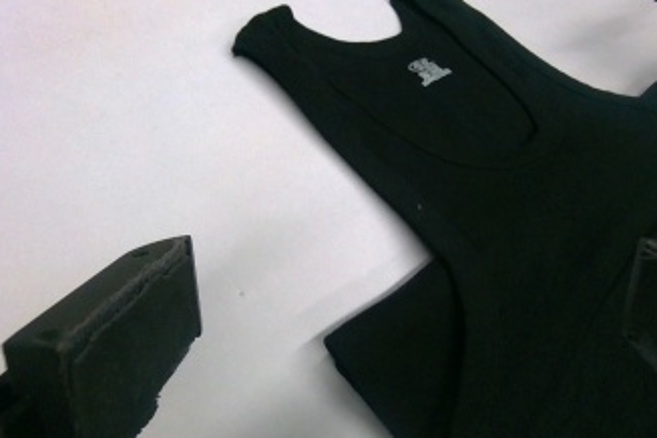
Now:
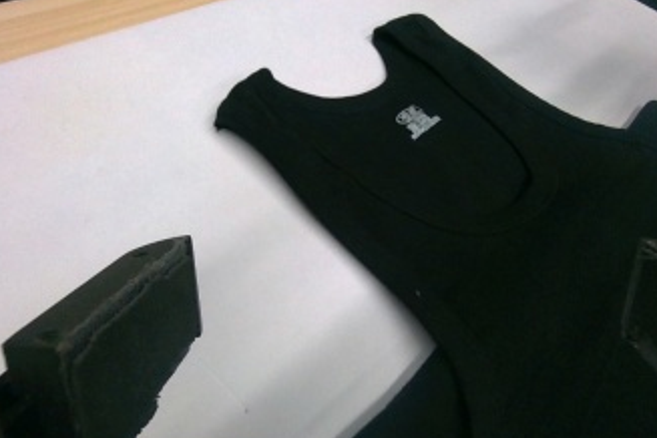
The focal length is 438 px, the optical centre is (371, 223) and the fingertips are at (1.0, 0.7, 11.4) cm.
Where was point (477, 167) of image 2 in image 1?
[484, 115]
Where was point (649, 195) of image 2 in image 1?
[653, 155]
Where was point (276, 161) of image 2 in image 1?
[289, 86]
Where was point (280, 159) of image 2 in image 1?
[294, 85]
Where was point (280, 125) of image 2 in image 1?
[296, 56]
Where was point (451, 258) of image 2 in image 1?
[453, 184]
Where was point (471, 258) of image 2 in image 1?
[473, 186]
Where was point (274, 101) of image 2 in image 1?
[292, 37]
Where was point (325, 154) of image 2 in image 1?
[338, 86]
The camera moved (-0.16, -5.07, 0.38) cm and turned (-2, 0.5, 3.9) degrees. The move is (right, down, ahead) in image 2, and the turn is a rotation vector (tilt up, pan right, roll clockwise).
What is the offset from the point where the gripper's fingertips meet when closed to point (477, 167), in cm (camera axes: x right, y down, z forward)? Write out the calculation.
Same point in image 1: (484, 115)
Lens distortion: small
With the camera's turn undone = (484, 115) rotated by (2, -0.5, -3.9) degrees = (473, 92)
Disparity in y = 92 - 167 = -75 px
Pixels from centre = 92 - 223 = -131 px
Depth = (focal length * move down - pixels from centre * move ahead) / disparity = (438 * (-5.07) - (-131) * 0.38) / (-75) = (-2220.66 - (-49.78)) / (-75) = -2170.88 / (-75) = 28.9 cm
Right of the camera = (x - centre x) * depth / focal length = (477 - 371) * 28.9 / 438 = 7.0 cm
Down from the camera = (y - centre y) * depth / focal length = (167 - 223) * 28.9 / 438 = -3.7 cm
Offset = (right, down, depth) - fingertips = (7.0, -3.7, 28.9) - (1.0, 0.7, 11.4) = (6.0, -4.4, 17.5) cm
Between the fingers? no
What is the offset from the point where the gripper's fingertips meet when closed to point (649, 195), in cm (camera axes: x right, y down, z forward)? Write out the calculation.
Same point in image 1: (653, 155)
Lens distortion: small
With the camera's turn undone = (653, 155) rotated by (2, -0.5, -3.9) degrees = (644, 121)
Disparity in y = 121 - 195 = -74 px
Pixels from centre = 121 - 223 = -102 px
Depth = (focal length * move down - pixels from centre * move ahead) / disparity = (438 * (-5.07) - (-102) * 0.38) / (-74) = (-2220.66 - (-38.76)) / (-74) = -2181.9 / (-74) = 29.5 cm
Right of the camera: about 18.9 cm
Down from the camera: about -1.9 cm
Offset = (right, down, depth) - fingertips = (18.9, -1.9, 29.5) - (1.0, 0.7, 11.4) = (17.9, -2.6, 18.1) cm
Between the fingers? no
